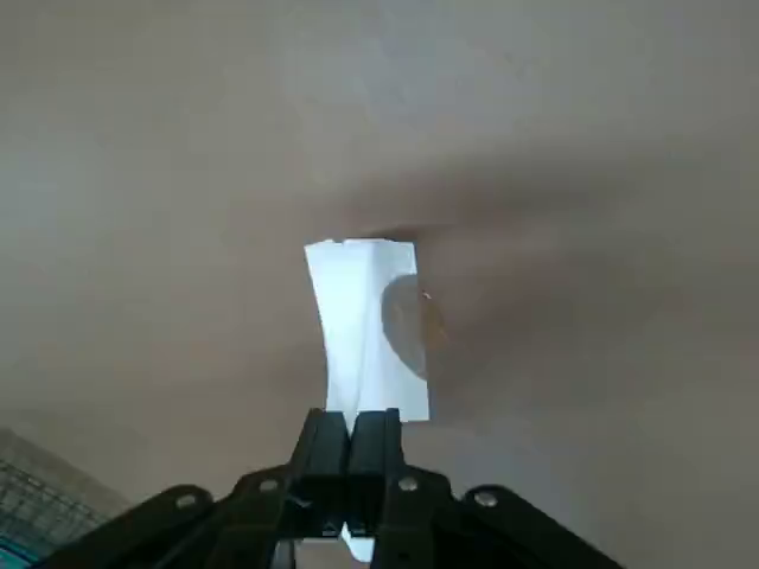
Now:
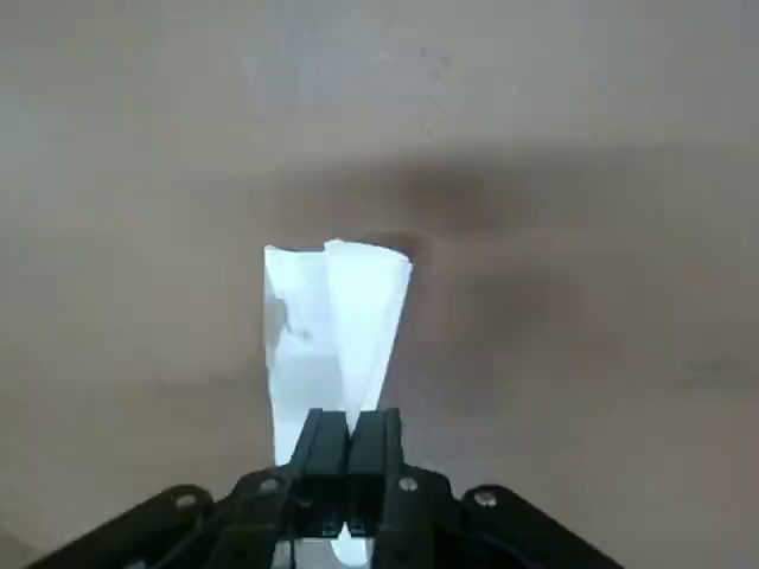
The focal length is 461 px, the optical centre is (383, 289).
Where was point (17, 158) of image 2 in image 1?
[165, 186]
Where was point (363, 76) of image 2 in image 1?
[455, 83]
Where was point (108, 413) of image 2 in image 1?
[241, 400]
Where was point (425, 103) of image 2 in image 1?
[510, 100]
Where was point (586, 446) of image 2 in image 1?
[679, 394]
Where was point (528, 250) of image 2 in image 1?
[610, 218]
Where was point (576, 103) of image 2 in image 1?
[645, 83]
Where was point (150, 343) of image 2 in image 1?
[276, 334]
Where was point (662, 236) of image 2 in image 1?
[735, 191]
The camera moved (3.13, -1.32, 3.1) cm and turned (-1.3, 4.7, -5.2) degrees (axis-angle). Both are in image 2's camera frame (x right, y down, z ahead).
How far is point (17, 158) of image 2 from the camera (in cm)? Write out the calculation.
Match in image 1: (165, 186)
Lens distortion: small
Corrected for the turn = (165, 186) rotated by (1.3, -4.7, 5.2) degrees = (127, 148)
Shift in x = 127 - 17 = 110 px
Pixels from centre = 127 - 383 = -256 px
Depth = (focal length * move right - pixels from centre * move ahead) / shift = (461 * 3.13 - (-256) * 3.1) / 110 = (1442.93 - (-793.6)) / 110 = 2236.53 / 110 = 20.3 cm
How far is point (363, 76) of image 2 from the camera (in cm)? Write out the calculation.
Match in image 1: (455, 83)
Lens distortion: small
Corrected for the turn = (455, 83) rotated by (1.3, -4.7, 5.2) degrees = (436, 78)
Shift in x = 436 - 363 = 73 px
Pixels from centre = 436 - 383 = 53 px
Depth = (focal length * move right - pixels from centre * move ahead) / shift = (461 * 3.13 - 53 * 3.1) / 73 = (1442.93 - 164.3) / 73 = 1278.63 / 73 = 17.5 cm
